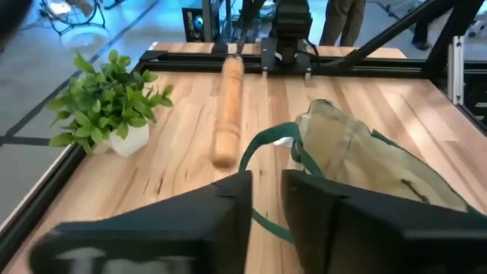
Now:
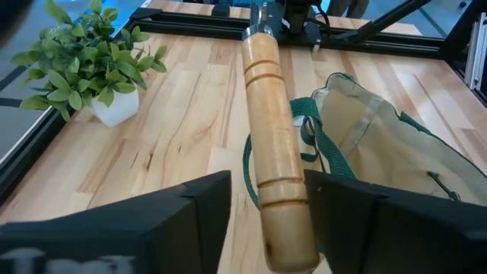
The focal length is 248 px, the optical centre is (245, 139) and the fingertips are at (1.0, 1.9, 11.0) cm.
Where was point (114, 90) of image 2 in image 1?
[129, 124]
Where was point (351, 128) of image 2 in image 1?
[336, 146]
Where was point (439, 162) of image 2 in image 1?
[409, 171]
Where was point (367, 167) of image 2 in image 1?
[354, 179]
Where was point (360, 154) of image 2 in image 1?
[346, 167]
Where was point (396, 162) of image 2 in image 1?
[376, 173]
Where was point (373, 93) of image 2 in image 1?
[347, 115]
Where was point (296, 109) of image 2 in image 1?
[279, 132]
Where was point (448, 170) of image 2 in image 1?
[417, 178]
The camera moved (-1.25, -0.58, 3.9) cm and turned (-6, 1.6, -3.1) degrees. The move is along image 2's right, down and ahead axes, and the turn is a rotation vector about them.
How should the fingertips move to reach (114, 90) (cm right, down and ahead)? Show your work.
In image 1: (129, 124)
Lens distortion: small
Without the rotation = (129, 124) rotated by (6, -1.6, 3.1) degrees = (121, 91)
Parallax in x = 121 - 114 = 7 px, too small to triangulate
Depth by eye ≈ 29.2 cm
Right of the camera ≈ -15.6 cm
Down from the camera ≈ -5.9 cm
Offset = (right, down, depth) - fingertips = (-15.6, -5.9, 29.2) - (1.0, 1.9, 11.0) = (-16.6, -7.8, 18.2) cm
Between the fingers? no
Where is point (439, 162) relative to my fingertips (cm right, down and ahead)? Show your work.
In image 1: (409, 171)
Lens distortion: small
Without the rotation = (409, 171) rotated by (6, -1.6, 3.1) degrees = (397, 153)
Parallax in x = 397 - 439 = -42 px
Pixels from centre = 397 - 245 = 152 px
Depth = (focal length · move right - pixels from centre · move ahead) / parallax = (248 · (-1.25) - 152 · 3.9) / (-42) = (-310 - 592.8) / (-42) = -902.8 / (-42) = 21.5 cm
Right of the camera ≈ 17.1 cm
Down from the camera ≈ 2.0 cm
Offset = (right, down, depth) - fingertips = (17.1, 2.0, 21.5) - (1.0, 1.9, 11.0) = (16.1, 0.1, 10.5) cm
Between the fingers? no
